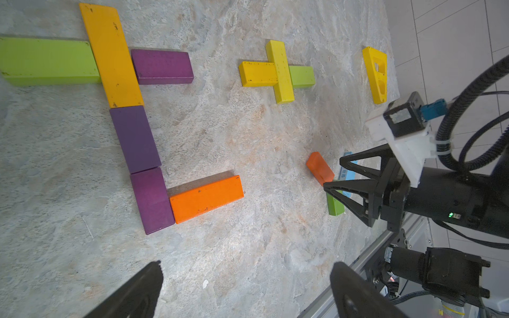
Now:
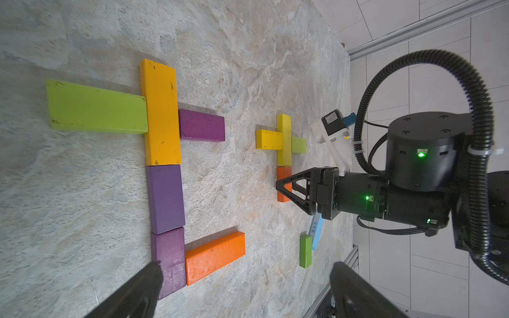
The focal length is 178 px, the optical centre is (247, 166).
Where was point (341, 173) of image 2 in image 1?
moved
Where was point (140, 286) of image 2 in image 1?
on the gripper
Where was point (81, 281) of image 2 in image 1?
[72, 215]
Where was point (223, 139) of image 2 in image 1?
[190, 76]
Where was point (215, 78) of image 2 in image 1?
[174, 15]
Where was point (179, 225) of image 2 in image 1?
[154, 165]
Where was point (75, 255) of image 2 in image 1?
[61, 193]
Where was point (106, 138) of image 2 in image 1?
[66, 90]
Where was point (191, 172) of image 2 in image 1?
[164, 116]
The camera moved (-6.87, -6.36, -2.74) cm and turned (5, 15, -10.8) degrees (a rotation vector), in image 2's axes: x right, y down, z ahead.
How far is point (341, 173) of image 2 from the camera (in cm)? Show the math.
Match in image 1: it moved, so can't triangulate
Estimated depth ≈ 26.7 cm
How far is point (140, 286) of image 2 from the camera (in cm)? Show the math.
Match in image 1: it moves with the camera, so can't triangulate
Estimated depth ≈ 7.5 cm
